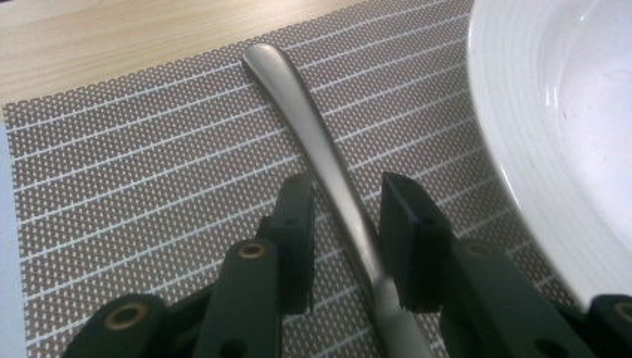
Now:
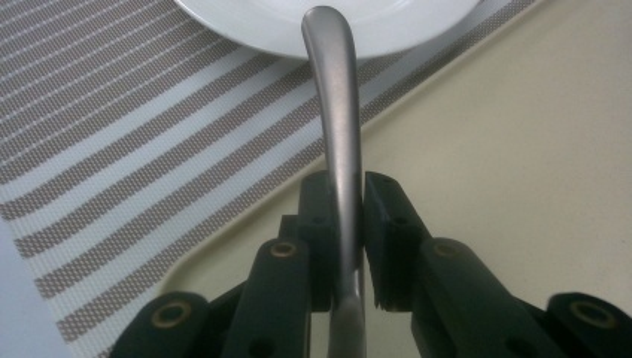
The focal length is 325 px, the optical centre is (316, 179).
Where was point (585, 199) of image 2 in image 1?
out of view
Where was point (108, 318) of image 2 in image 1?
out of view
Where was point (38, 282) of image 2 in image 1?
out of view
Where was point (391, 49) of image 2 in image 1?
out of view
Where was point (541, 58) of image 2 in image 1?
out of view
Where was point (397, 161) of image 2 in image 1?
out of view
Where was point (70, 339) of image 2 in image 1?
out of view
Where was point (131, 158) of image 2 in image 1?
out of view
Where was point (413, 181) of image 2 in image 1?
out of view
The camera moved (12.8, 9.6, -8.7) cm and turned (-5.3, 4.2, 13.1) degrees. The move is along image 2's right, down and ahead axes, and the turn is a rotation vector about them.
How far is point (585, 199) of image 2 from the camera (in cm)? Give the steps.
In image 1: out of view, so can't triangulate
Estimated depth ≈ 17.6 cm
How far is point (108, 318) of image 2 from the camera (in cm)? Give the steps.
In image 1: out of view, so can't triangulate
Estimated depth ≈ 14.7 cm
